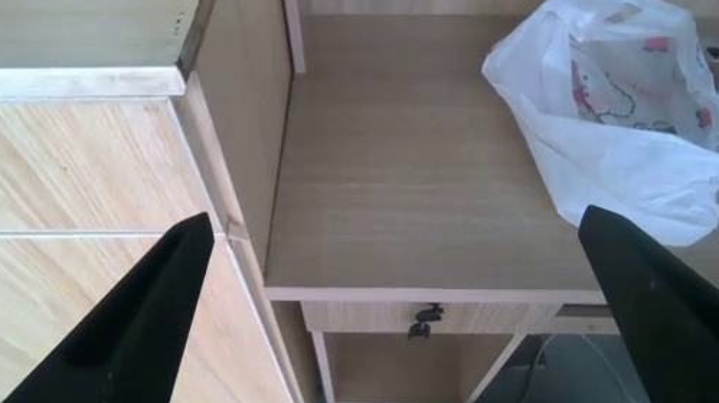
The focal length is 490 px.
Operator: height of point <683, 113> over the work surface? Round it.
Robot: 1 in.
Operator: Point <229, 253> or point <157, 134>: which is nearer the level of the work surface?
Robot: Point <229, 253>.
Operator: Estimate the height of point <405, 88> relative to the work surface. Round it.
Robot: 0 in.
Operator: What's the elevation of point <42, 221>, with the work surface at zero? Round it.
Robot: 5 in.
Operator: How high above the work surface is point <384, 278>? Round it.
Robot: 0 in.
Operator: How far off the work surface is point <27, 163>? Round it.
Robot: 7 in.
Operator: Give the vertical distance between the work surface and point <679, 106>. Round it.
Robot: 1 in.
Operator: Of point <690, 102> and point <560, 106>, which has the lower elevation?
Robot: Point <560, 106>.
